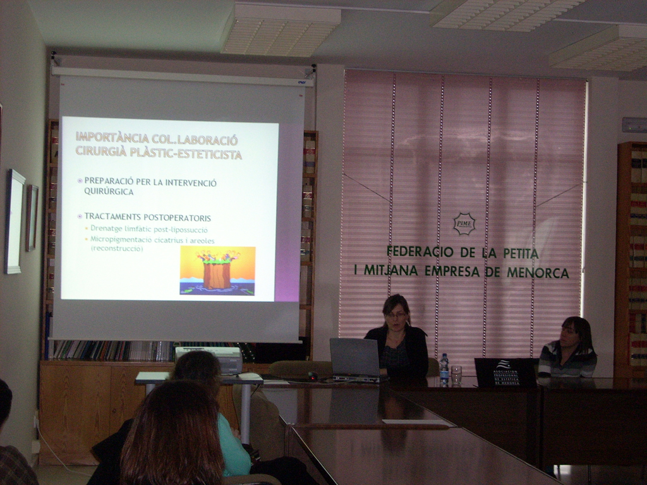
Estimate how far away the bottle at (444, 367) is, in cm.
755.6
